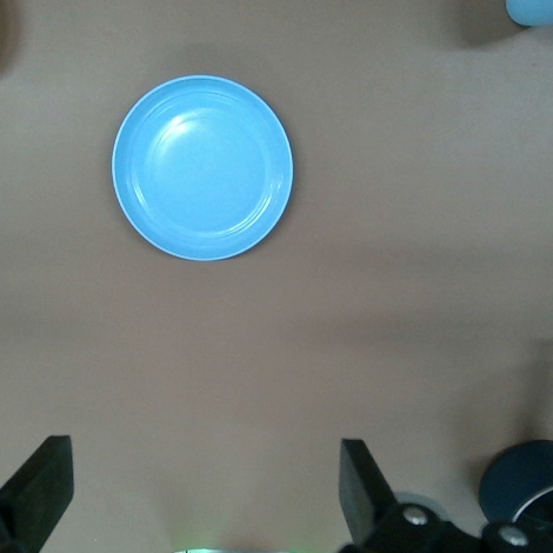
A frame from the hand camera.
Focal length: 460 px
What's the lateral misalignment of the blue plate at pixel (202, 158) relative to the jaws, in meters? A rough figure will do. Format: JSON Count right as positive. Answer: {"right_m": -0.03}
What forward advance puts the fingertips level with the blue plate at pixel (202, 158), in meters? A rough figure will do. Format: JSON Answer: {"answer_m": 0.37}
Find the gripper-frame vertical offset from the pointing axis to the blue plate at pixel (202, 158). Give it in meters. A rough figure will do. Format: JSON Positive means up. Answer: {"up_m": 0.16}
